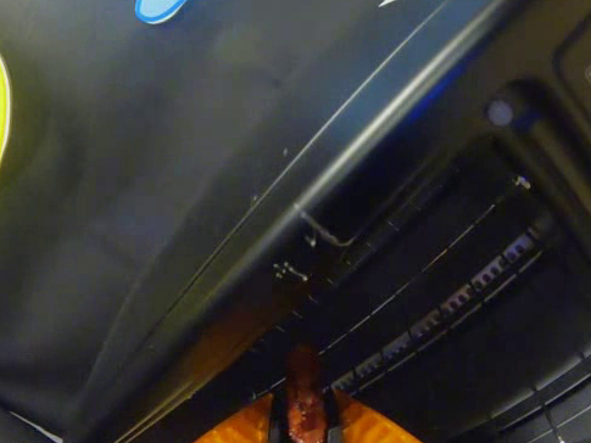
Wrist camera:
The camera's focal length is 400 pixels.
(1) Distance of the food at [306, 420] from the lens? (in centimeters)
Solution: 10.5
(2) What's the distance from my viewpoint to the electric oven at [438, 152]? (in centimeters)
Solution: 7.2
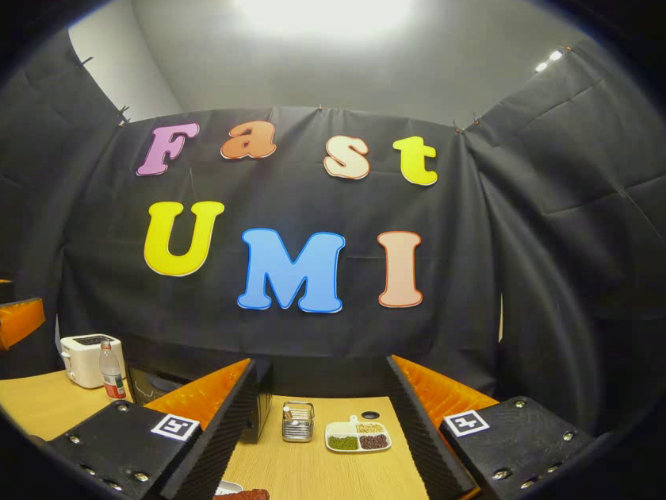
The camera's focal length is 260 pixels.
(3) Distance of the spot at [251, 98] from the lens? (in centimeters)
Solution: 170.9
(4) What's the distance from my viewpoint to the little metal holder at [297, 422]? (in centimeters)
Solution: 46.5
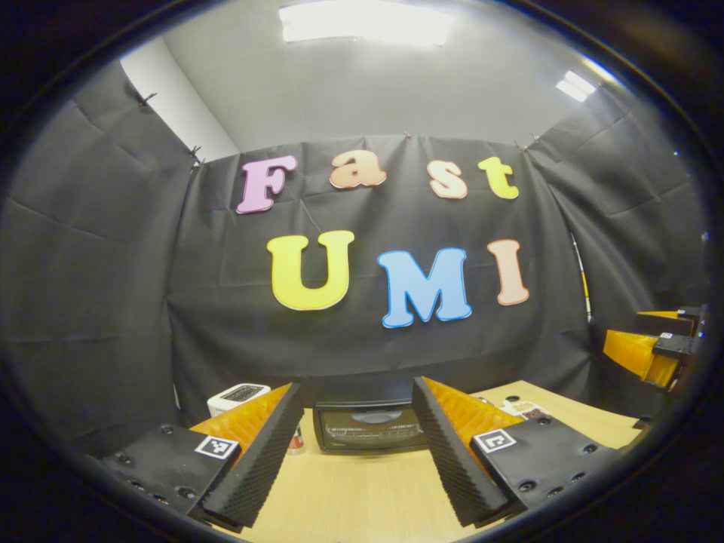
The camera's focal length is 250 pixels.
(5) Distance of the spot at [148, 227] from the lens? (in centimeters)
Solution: 72.8
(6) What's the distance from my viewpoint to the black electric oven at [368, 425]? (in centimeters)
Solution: 46.9
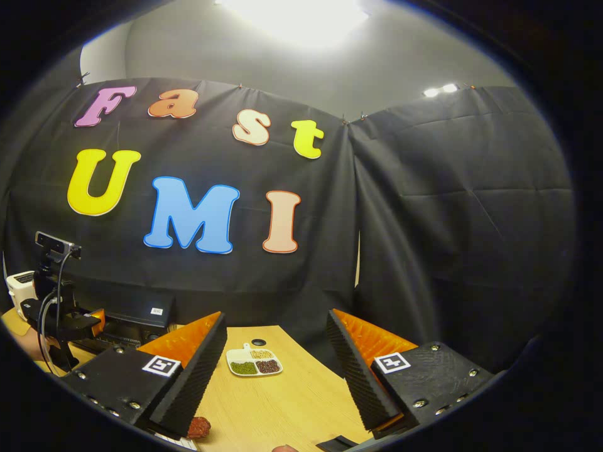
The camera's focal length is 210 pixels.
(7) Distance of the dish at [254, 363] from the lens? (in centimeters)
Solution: 43.6
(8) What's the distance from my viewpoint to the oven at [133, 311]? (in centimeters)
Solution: 32.3
